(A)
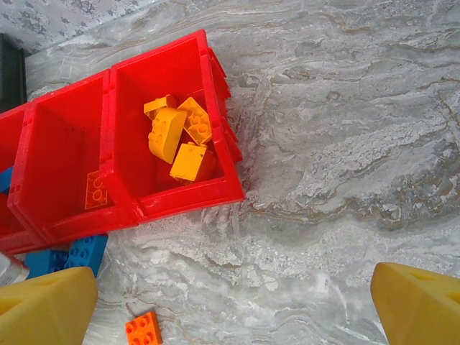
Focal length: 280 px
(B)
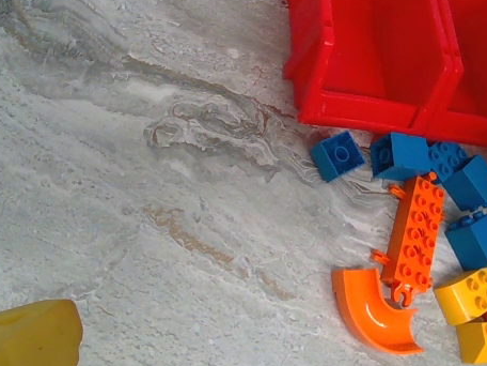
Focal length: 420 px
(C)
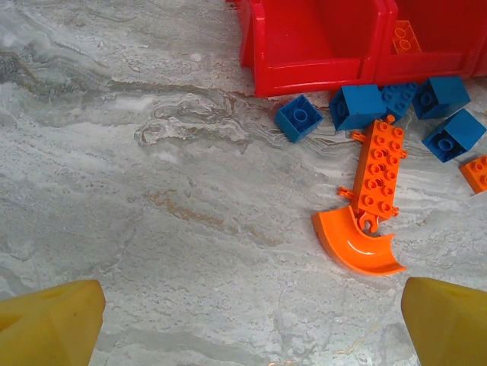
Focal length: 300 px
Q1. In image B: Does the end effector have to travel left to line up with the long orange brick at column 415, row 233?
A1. no

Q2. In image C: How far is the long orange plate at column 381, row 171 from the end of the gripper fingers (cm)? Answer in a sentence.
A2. The long orange plate at column 381, row 171 is located 22.7 cm from the end effector's fingertips.

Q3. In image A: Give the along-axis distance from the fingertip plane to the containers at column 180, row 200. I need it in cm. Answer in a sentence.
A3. Along the tool axis, the containers at column 180, row 200 sits beyond the tool tip by 17.0 cm.

